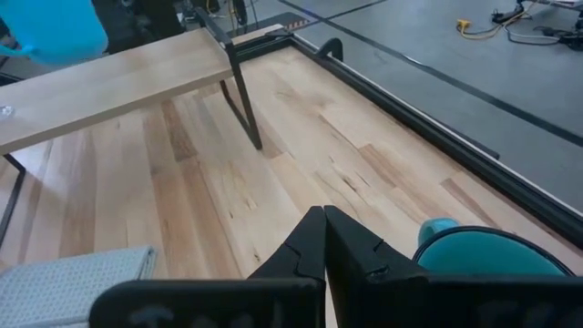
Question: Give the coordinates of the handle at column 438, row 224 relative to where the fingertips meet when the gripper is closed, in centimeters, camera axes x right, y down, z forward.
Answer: (11.9, 3.4, 15.1)

